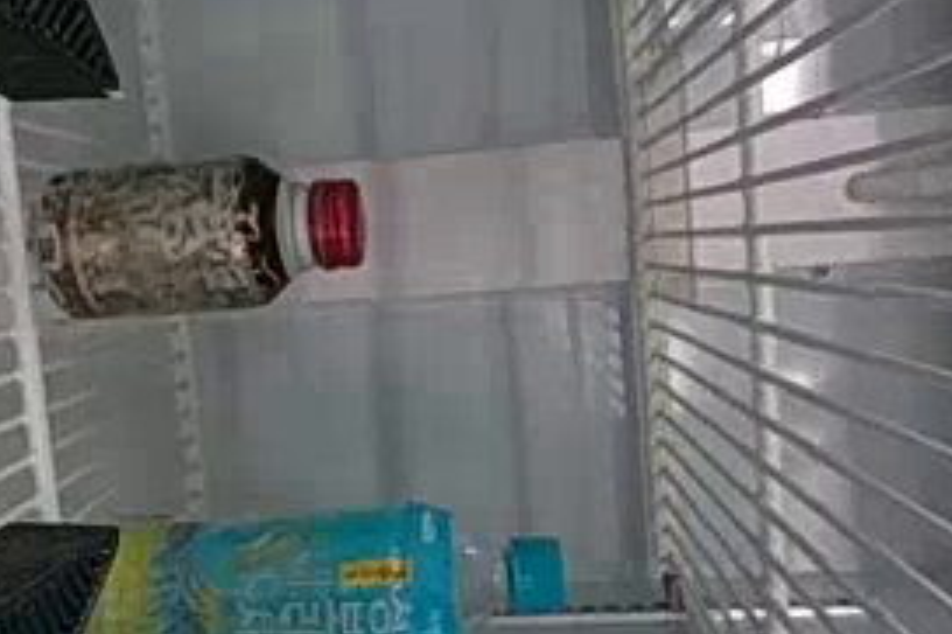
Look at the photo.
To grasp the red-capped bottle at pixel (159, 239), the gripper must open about 5.8 cm.
